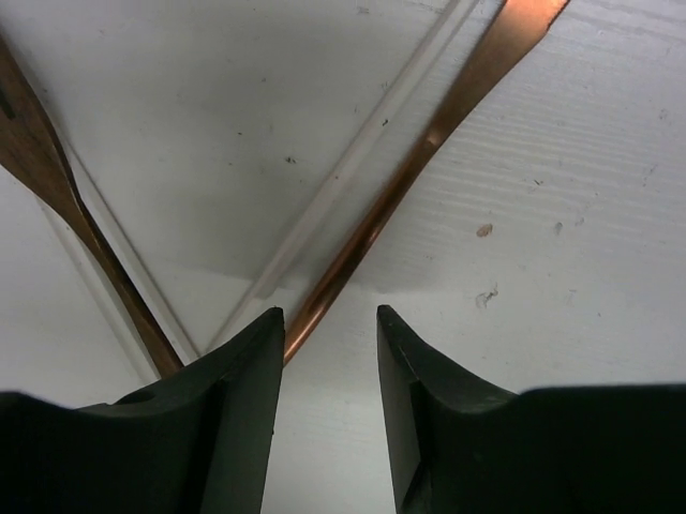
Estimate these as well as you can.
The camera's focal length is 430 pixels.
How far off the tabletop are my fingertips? The tips are 1.5 centimetres up.
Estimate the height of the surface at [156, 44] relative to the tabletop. It's 0.0 centimetres up.
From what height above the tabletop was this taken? The camera is at 13.6 centimetres.
